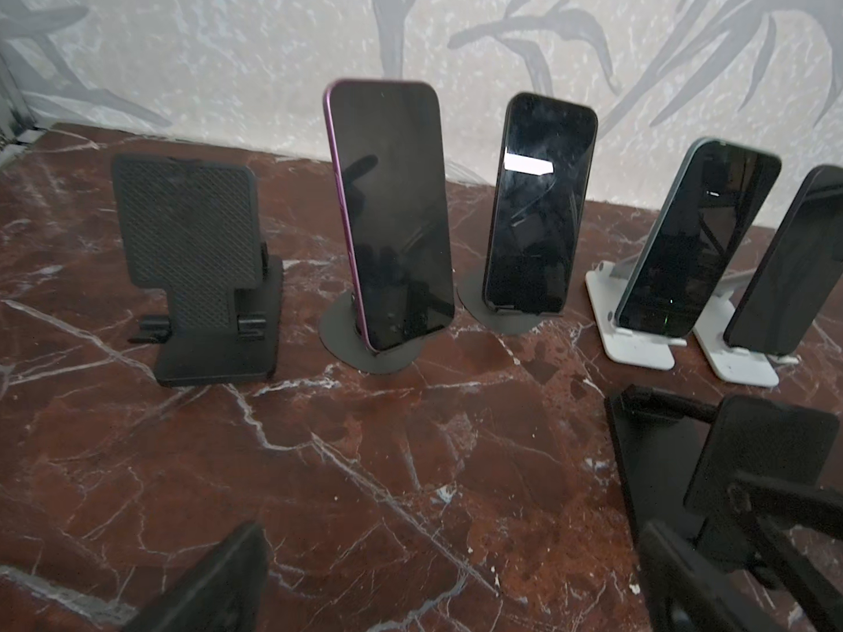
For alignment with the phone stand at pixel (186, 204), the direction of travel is left.
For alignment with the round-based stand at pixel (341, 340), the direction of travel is left.
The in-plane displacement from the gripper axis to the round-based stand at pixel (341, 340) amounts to 8.5 centimeters to the left and 5.7 centimeters down.
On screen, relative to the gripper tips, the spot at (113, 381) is higher.
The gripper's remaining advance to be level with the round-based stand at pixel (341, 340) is 19.7 centimeters.
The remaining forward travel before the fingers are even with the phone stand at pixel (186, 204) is 15.6 centimeters.
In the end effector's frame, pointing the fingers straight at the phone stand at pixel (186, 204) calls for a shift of 14.7 centimeters to the left and 4.5 centimeters up.
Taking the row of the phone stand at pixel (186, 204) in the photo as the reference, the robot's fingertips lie below it.
